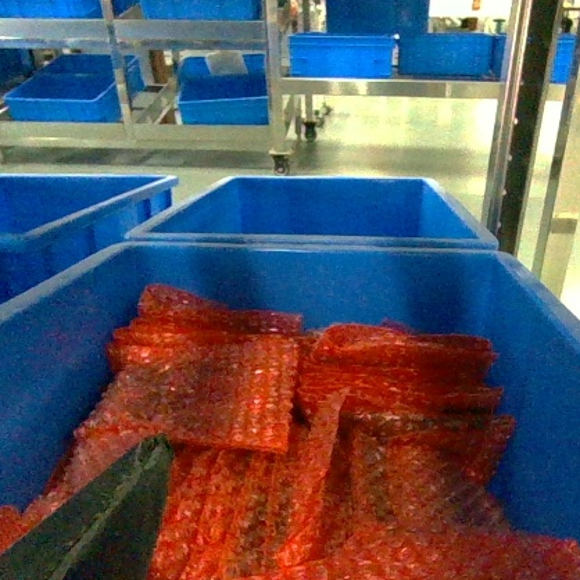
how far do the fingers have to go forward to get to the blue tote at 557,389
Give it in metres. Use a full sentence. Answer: The forward distance from the fingertips along the gripper's pointing direction to the blue tote at 557,389 is 0.179 metres.
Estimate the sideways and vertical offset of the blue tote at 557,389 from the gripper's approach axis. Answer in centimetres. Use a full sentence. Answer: The in-plane displacement from the gripper axis to the blue tote at 557,389 amounts to 10.9 centimetres right and 11.3 centimetres down.
